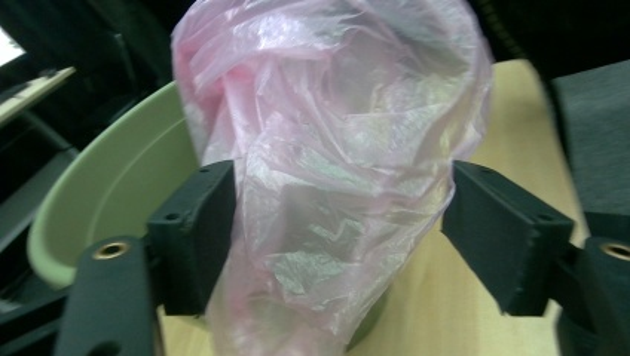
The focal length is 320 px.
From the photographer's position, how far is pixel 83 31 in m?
2.076

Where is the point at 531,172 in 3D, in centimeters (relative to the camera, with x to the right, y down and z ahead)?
(21.3, -0.5, 31.6)

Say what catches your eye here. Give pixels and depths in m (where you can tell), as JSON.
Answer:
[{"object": "bag", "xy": [335, 149]}, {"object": "bucket", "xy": [95, 200], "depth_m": 0.231}]

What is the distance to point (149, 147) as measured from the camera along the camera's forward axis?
0.277 meters

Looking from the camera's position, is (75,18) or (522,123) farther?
(75,18)

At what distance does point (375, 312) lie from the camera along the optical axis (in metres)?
0.264

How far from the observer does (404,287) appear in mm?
284

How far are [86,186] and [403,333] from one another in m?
0.265

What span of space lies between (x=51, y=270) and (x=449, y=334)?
256mm

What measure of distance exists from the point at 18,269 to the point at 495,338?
2.237 m

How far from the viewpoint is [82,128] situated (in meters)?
1.823

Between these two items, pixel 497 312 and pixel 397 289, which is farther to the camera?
pixel 397 289

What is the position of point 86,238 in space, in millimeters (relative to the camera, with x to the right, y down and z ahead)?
(-148, 39, 208)

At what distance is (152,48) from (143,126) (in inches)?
51.50

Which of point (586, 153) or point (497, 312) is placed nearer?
point (497, 312)

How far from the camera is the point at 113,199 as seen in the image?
244 millimetres

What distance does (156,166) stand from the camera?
281 mm

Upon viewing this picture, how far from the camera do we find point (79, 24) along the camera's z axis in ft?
6.753
